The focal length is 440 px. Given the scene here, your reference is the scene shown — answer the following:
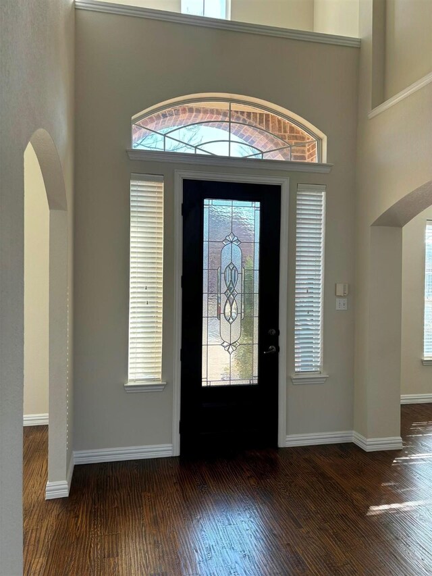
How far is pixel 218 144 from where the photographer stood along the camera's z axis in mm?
3891

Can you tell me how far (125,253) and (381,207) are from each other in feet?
7.17

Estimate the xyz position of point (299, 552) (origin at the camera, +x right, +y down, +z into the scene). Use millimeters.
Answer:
(469, 1486, 2484)

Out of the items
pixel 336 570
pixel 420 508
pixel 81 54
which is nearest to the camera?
pixel 336 570

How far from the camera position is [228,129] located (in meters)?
3.92

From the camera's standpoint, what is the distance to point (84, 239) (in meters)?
3.57

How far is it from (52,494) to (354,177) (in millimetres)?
3605

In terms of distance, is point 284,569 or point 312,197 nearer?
point 284,569

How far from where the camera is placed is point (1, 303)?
1.25 metres

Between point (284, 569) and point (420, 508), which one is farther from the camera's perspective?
point (420, 508)

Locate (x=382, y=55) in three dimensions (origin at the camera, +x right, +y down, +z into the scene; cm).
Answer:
(147, -206, 390)

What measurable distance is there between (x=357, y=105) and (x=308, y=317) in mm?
2034

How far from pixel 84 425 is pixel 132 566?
4.71ft

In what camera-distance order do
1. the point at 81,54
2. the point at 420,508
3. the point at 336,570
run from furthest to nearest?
the point at 81,54 > the point at 420,508 > the point at 336,570

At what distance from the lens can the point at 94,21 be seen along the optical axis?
352 cm

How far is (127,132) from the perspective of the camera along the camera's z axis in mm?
3639

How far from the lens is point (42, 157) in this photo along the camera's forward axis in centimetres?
244

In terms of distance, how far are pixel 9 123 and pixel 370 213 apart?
3.26 m

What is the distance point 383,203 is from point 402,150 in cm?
44

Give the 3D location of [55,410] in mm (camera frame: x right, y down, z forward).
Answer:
(-1087, 833, 2992)

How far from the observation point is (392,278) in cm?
397

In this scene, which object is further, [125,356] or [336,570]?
[125,356]

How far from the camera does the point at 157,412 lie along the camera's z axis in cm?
373
